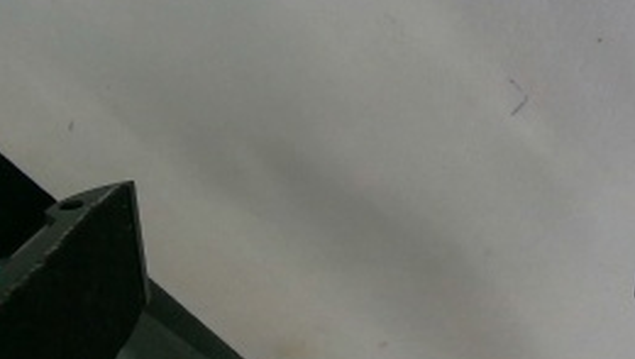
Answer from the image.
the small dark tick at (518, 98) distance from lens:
12.5 centimeters
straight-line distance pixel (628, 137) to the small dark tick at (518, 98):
2.9 centimeters
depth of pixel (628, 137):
12.5 centimeters
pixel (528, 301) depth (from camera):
13.7 centimeters
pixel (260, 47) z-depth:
12.6 centimeters
